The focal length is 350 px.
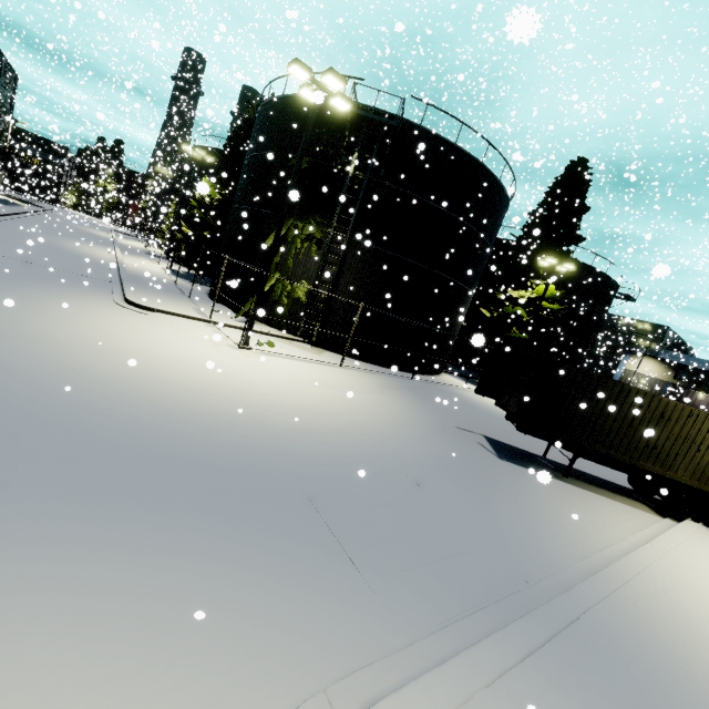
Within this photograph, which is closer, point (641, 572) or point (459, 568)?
point (459, 568)

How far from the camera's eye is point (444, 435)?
12.4m

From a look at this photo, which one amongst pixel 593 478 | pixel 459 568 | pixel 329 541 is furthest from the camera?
pixel 593 478

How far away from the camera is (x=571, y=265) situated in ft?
77.3

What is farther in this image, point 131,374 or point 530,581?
point 131,374

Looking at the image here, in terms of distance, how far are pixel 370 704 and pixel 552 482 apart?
33.7 ft

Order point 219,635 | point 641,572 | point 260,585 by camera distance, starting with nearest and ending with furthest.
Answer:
1. point 219,635
2. point 260,585
3. point 641,572

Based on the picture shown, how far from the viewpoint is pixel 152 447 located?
6.15 metres

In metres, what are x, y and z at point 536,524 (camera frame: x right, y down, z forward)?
(4.24, 3.96, 8.25)

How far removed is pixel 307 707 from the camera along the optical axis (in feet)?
10.4

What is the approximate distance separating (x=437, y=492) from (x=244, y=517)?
15.1 ft

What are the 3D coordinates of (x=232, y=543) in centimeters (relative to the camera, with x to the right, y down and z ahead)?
(-163, 252, 472)

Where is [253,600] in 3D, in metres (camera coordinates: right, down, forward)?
(-1.15, 2.80, 4.03)

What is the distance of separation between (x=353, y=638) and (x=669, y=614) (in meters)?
5.97

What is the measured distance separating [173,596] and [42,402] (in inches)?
187

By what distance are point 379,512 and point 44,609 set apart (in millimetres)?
4720

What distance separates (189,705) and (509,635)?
3.66 meters

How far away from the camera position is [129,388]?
7.92 metres

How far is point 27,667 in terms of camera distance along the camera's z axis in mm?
2834

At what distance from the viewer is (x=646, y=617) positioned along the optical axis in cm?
579

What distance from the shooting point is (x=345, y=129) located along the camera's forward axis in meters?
17.8

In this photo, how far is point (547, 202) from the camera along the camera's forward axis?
2725 cm

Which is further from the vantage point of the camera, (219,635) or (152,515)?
(152,515)
